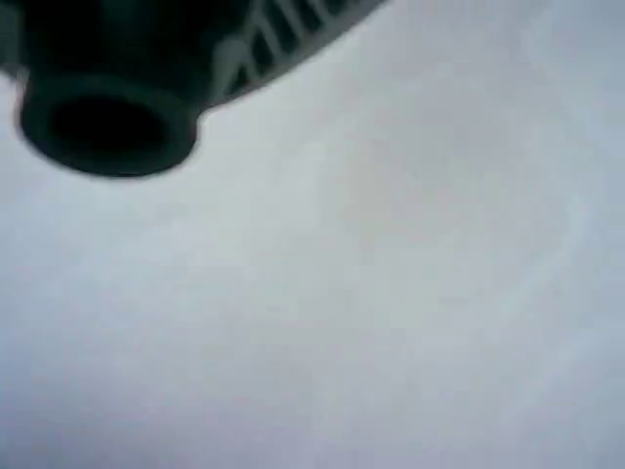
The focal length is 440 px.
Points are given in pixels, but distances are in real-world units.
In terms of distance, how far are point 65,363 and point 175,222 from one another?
10.3 centimetres

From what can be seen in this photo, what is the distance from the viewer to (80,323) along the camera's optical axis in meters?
0.224

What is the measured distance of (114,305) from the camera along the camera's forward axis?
22.1 centimetres

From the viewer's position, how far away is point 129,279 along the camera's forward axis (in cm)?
21.6

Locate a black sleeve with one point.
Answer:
[107,132]

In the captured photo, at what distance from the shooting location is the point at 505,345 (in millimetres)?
237

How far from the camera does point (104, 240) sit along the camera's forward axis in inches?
8.22

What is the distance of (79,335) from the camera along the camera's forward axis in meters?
0.227

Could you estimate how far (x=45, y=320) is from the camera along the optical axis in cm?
22.3

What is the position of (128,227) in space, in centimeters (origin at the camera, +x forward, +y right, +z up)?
(20.6, -9.1, 0.4)

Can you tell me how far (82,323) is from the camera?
0.225 m

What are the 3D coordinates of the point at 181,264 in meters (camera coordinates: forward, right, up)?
(0.214, -0.069, -0.014)
